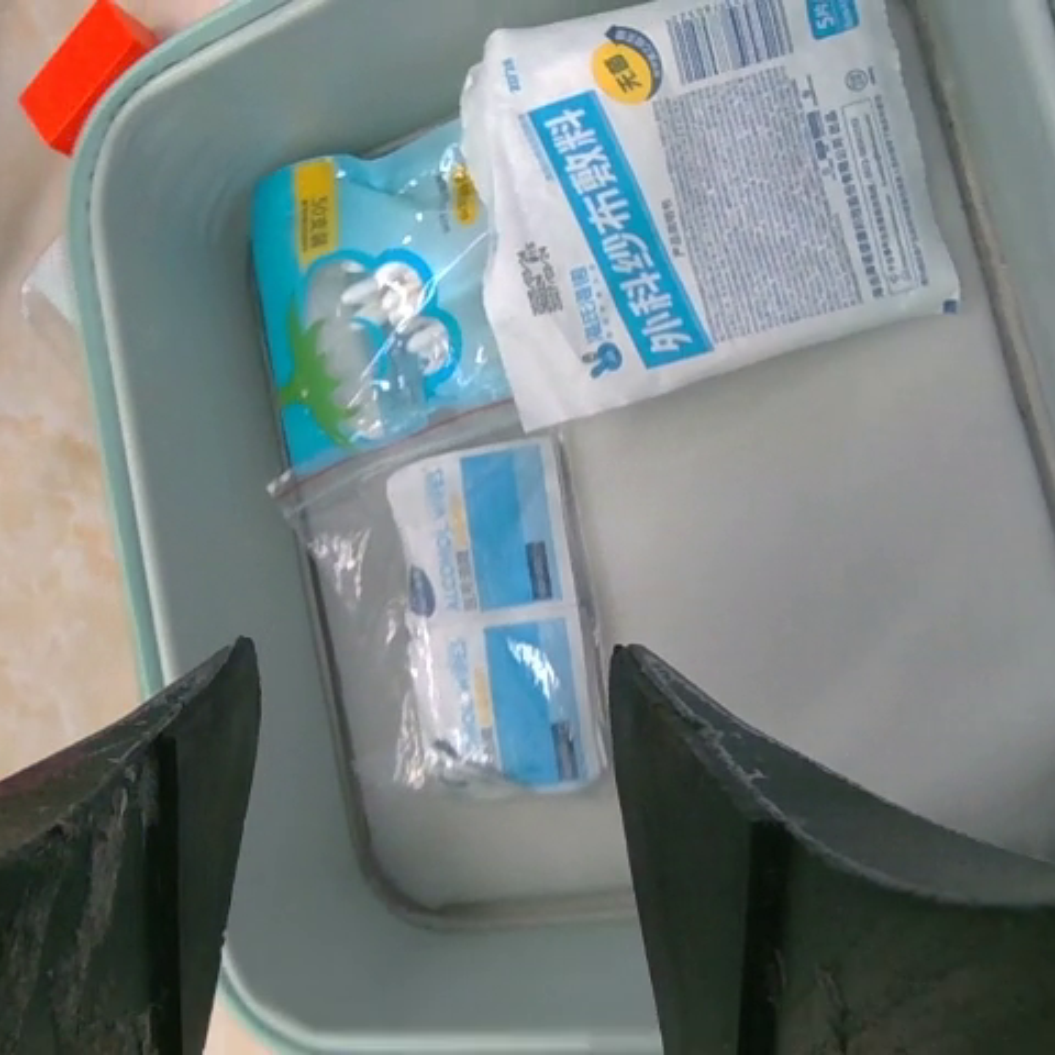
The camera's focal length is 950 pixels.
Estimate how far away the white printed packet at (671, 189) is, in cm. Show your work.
Real span ≈ 10.4 cm
Edges: (496, 235), (913, 127)
Span in pixels = √((913 - 496)² + (235 - 127)²) = 431 px
Distance = focal length · real span / span in pixels = 950 · 10.4 / 431 = 22.9 cm
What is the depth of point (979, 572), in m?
0.241
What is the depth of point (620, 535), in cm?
27.3
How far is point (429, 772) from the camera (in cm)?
29.1
